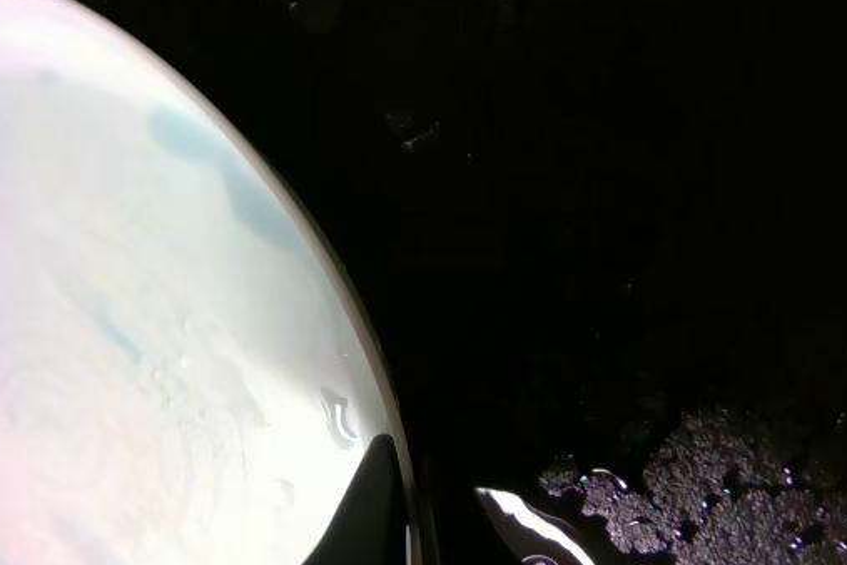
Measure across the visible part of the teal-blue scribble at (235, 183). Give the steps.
Real size ≈ 3.8 cm
Endpoints: (159, 108), (303, 250)
Size in pixels = √((303 - 159)² + (250 - 108)²) = 202 px
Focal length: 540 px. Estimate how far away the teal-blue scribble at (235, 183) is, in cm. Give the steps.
Depth = focal length × real size / size in pixels = 540 × 3.8 / 202 = 10.2 cm
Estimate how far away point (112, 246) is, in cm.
11.2
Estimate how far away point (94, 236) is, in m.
0.114
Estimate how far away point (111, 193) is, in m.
0.110
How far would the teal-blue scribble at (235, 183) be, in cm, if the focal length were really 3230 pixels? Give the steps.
Depth = focal length × real size / size in pixels = 3230 × 3.8 / 202 = 60.8 cm
